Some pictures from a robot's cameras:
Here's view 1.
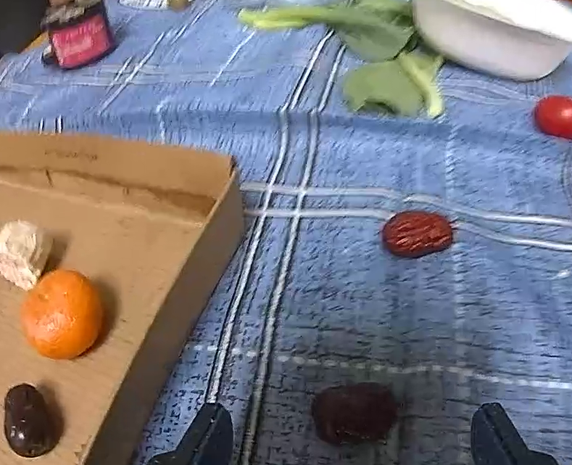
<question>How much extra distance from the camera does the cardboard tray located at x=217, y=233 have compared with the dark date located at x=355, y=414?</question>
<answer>0.036 m</answer>
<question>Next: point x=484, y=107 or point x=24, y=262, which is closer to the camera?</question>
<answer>Point x=24, y=262</answer>
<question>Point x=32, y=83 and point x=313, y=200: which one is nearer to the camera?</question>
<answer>Point x=313, y=200</answer>
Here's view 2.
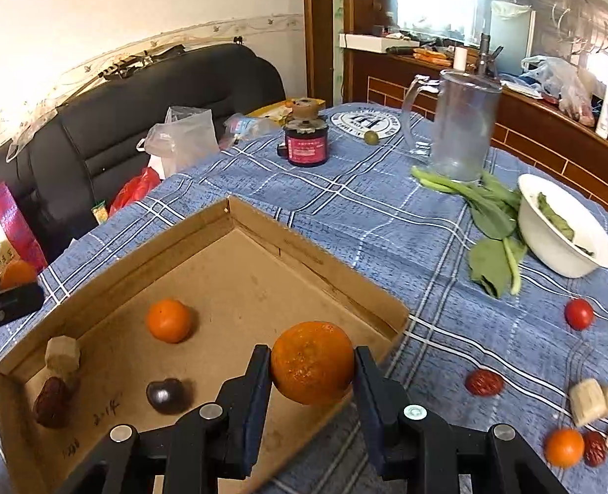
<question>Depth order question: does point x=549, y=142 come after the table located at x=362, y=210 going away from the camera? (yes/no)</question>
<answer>Yes</answer>
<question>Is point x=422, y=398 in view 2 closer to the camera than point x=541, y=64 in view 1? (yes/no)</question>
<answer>Yes</answer>
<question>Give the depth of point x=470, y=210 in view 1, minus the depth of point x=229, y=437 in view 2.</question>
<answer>0.128 m</answer>
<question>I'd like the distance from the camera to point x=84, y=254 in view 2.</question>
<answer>0.282 m</answer>
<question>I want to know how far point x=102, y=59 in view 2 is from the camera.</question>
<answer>0.847 m</answer>
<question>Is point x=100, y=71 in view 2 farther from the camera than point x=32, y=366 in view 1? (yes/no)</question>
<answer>Yes</answer>
